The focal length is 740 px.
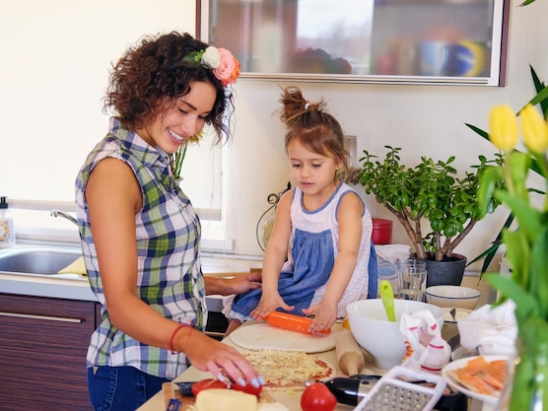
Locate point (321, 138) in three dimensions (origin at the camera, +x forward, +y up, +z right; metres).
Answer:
(2.05, 0.19, 0.13)

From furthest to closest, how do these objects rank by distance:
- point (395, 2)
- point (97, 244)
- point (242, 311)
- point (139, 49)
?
point (395, 2) > point (242, 311) > point (139, 49) > point (97, 244)

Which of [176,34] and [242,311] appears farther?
[242,311]

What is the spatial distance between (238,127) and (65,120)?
2.37 ft

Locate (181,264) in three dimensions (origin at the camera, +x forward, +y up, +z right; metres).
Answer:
(1.62, -0.13, -0.20)

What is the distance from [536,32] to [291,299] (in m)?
1.21

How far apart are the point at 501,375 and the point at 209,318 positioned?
121cm

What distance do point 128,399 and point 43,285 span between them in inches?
34.4

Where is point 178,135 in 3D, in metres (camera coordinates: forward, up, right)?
(1.59, 0.15, -0.20)

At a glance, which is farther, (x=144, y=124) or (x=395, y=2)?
(x=395, y=2)

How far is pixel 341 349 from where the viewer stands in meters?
1.49

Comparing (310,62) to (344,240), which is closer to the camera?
(344,240)

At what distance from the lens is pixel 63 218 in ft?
9.75

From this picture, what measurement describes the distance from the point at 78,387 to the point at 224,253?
736 millimetres

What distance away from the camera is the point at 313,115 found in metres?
2.08

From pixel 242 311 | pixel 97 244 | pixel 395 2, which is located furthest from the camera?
pixel 395 2

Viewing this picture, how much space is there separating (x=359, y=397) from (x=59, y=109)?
209 cm

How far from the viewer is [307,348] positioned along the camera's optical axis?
1591mm

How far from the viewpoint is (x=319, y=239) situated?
2.09 metres

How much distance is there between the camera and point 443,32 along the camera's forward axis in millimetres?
2299

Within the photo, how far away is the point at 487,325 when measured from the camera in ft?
4.51

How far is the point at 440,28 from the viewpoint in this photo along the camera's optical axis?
230cm

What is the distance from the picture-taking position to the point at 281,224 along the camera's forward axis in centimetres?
217
